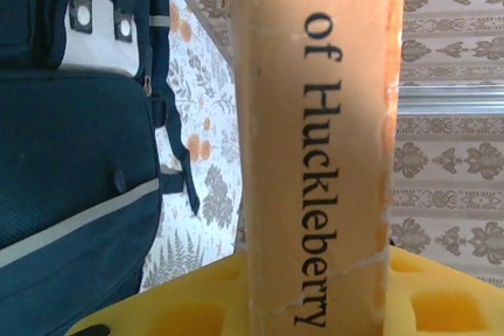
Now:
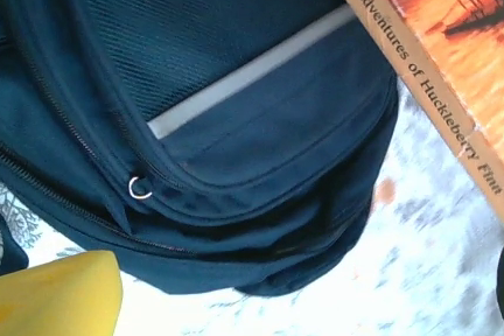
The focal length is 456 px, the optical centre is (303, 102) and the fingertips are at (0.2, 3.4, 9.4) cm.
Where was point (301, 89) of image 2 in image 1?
[50, 276]
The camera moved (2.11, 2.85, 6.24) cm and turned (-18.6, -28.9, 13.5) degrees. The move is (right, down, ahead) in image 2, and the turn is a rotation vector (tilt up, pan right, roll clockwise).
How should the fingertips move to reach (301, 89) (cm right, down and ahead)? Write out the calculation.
Same point in image 1: (50, 276)
Lens distortion: small
Corrected for the turn = (50, 276) rotated by (18.6, 28.9, -13.5) degrees = (332, 129)
Disparity in y = 129 - 89 = 40 px
Pixels from centre = 129 - 102 = 27 px
Depth = (focal length * move down - pixels from centre * move ahead) / disparity = (456 * 2.85 - 27 * 6.24) / 40 = (1299.6 - 168.48) / 40 = 1131.12 / 40 = 28.3 cm
Right of the camera = (x - centre x) * depth / focal length = (301 - 303) * 28.3 / 456 = -0.1 cm
Down from the camera = (y - centre y) * depth / focal length = (89 - 102) * 28.3 / 456 = -0.8 cm
Offset = (right, down, depth) - fingertips = (-0.1, -0.8, 28.3) - (0.2, 3.4, 9.4) = (-0.3, -4.2, 18.9) cm
If I closed now, would that point be between the fingertips? no
